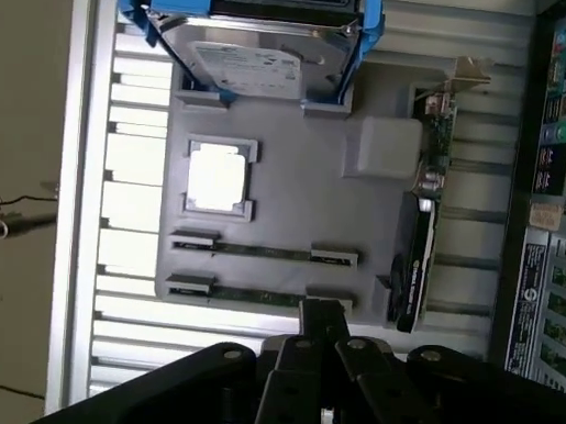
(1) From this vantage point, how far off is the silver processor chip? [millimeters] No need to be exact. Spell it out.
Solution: Three hundred thirty-four millimetres
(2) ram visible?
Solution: Yep
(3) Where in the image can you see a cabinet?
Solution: Not in frame
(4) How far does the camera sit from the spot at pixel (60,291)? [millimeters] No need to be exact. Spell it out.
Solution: Three hundred sixty-three millimetres
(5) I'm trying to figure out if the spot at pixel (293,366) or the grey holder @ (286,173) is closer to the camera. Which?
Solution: The spot at pixel (293,366)
